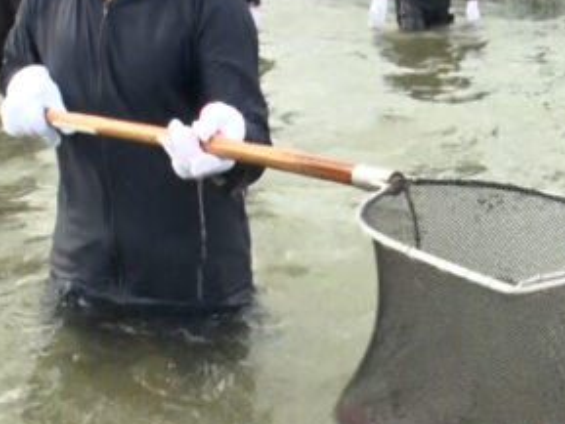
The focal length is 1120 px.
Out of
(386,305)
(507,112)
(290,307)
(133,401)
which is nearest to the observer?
(386,305)

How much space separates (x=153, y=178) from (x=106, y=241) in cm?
28

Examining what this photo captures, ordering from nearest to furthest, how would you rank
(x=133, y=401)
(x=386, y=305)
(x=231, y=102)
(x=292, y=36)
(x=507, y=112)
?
(x=386, y=305), (x=231, y=102), (x=133, y=401), (x=507, y=112), (x=292, y=36)

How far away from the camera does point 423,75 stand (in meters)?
9.35

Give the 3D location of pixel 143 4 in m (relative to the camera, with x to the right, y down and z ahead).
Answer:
(-0.41, -0.61, 3.29)

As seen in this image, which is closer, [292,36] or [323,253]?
[323,253]

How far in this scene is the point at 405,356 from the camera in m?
2.65

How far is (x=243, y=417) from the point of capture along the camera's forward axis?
3671mm

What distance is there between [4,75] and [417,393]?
1.83 meters

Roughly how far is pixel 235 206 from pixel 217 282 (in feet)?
0.82

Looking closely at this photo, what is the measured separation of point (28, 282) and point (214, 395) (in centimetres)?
135

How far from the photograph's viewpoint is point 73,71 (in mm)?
3434

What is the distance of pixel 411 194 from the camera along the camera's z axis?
263 centimetres

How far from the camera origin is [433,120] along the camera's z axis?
25.2 ft

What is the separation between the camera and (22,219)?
5.56 meters

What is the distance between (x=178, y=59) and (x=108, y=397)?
1171mm

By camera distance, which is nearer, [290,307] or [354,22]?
[290,307]

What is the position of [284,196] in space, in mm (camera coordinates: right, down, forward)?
(11, -86, 6030)

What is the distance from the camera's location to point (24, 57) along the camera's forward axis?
12.0 feet

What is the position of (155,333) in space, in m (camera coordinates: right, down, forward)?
(-0.42, 0.40, 3.78)

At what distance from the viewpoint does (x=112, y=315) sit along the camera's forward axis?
12.4 ft

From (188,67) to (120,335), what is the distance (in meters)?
1.01

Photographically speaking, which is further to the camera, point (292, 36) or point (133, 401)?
point (292, 36)
